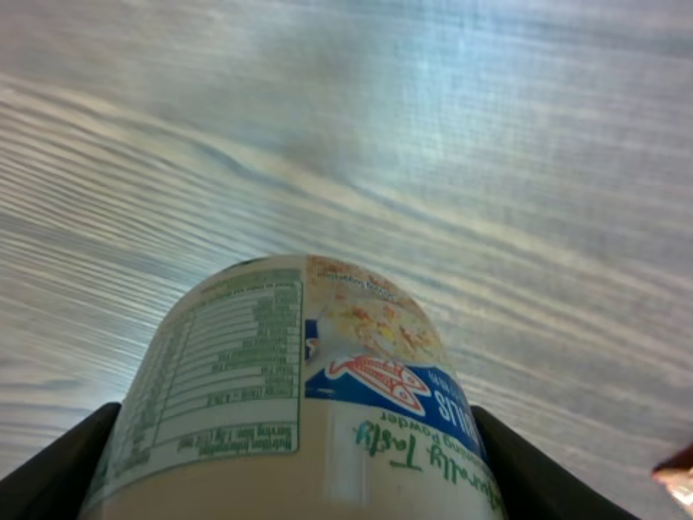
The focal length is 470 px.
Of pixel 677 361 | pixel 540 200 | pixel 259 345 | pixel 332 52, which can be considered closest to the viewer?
pixel 259 345

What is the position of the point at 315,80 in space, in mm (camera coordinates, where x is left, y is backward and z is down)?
(15, -217, -84)

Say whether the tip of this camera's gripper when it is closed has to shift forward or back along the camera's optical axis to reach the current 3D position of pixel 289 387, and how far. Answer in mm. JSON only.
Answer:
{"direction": "back", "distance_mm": 30}

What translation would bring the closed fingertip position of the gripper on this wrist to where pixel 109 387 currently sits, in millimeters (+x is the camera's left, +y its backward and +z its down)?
(132, -173, 42)

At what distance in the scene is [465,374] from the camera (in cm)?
26.5

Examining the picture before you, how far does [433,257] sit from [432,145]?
0.184ft

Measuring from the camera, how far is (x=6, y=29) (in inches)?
8.14

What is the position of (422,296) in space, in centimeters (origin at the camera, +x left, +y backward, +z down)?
(-3.9, -25.1, 1.9)

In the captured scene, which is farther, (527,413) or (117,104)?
(527,413)

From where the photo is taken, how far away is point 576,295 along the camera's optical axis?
251mm

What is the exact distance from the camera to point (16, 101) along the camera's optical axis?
0.710 ft

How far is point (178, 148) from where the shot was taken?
22.5 centimetres

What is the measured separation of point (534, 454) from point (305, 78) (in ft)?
0.620

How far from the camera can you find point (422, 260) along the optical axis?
9.63 inches

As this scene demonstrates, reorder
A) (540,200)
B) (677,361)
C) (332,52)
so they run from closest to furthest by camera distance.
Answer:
(332,52), (540,200), (677,361)

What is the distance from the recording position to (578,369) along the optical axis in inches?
10.40

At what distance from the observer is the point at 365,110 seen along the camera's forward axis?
0.222 m

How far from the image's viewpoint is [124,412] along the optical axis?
74 mm

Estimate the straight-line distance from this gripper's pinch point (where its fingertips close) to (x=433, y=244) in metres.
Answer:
0.163

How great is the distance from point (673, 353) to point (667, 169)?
98 mm

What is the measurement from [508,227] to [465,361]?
7.6 centimetres

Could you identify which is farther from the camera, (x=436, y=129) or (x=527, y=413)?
(x=527, y=413)

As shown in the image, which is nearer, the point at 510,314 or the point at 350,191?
the point at 350,191

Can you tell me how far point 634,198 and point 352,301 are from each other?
20.6 centimetres

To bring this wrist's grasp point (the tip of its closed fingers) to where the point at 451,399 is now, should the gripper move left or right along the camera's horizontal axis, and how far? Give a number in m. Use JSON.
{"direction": "right", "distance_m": 0.027}

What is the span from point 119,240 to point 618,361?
27.4cm

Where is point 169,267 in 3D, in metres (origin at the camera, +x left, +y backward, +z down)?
(0.095, -0.244, 0.004)
